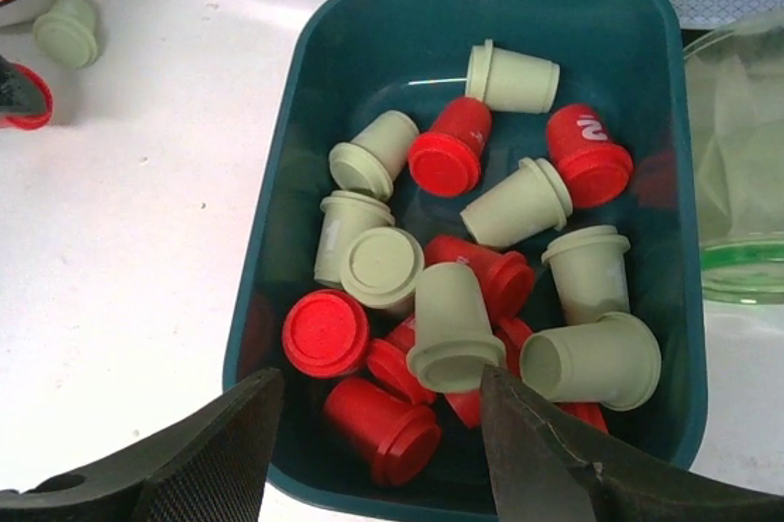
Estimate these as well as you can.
Question: How far to go forward till I'm level with the red pod near (x=396, y=435) in centimeters?
Answer: 2.1 centimetres.

Question: Which way should I jog the tool to line it up with the red pod near (x=396, y=435), left or right?
Answer: Right.

Question: In which direction and by how much should the end effector translate sideways to align with the dark teal plastic storage basket near (x=387, y=45) in centimeters?
Answer: Right: 0.9 centimetres.

Question: I need the approach-axis distance from the fingertips to the dark teal plastic storage basket near (x=387, y=45). Give it in centimeters.
Answer: 21.3 centimetres.

